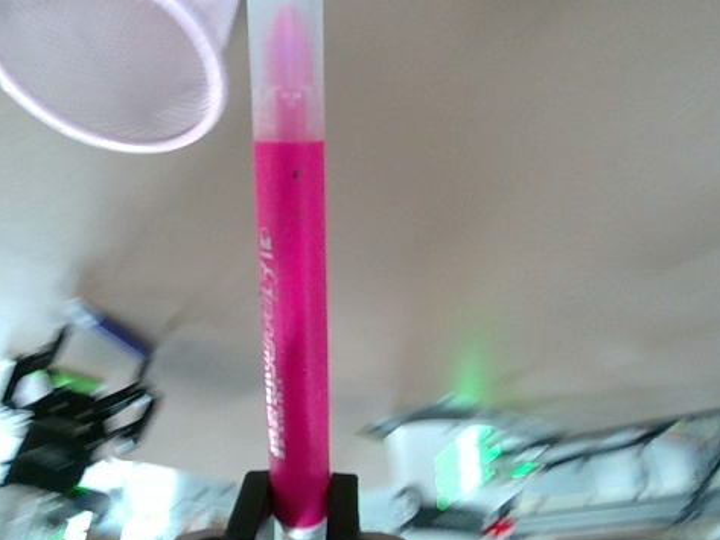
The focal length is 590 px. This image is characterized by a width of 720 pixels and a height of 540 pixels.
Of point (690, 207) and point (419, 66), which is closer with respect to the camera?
point (419, 66)

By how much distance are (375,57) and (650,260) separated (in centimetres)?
27.1

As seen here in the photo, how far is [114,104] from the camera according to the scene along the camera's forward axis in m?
0.254

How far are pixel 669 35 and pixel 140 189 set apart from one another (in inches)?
13.12

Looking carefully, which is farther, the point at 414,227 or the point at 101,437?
the point at 101,437

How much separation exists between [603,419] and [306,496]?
683 millimetres

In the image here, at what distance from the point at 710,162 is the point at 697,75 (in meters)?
0.071

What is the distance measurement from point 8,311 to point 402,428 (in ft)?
1.667

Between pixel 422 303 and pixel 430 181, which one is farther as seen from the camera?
pixel 422 303

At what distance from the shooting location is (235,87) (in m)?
0.333

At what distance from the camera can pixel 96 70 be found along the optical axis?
9.76 inches

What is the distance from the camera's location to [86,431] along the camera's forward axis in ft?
1.931

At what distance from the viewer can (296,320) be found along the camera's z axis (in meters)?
0.131

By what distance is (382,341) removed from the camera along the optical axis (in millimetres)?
590

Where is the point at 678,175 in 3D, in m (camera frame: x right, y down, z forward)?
(0.197, -0.058, 0.371)

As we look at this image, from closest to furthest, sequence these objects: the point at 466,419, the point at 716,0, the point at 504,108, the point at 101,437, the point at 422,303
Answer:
the point at 716,0
the point at 504,108
the point at 422,303
the point at 101,437
the point at 466,419

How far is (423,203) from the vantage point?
40.8cm

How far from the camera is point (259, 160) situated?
12.6cm

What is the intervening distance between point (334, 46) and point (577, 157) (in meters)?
0.163

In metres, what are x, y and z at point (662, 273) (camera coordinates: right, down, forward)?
(0.234, 0.003, 0.459)

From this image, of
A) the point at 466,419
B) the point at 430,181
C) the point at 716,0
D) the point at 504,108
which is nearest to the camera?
the point at 716,0

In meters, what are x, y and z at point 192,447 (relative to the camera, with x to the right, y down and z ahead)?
(-0.286, 0.305, 0.986)

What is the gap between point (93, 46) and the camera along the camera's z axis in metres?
0.243
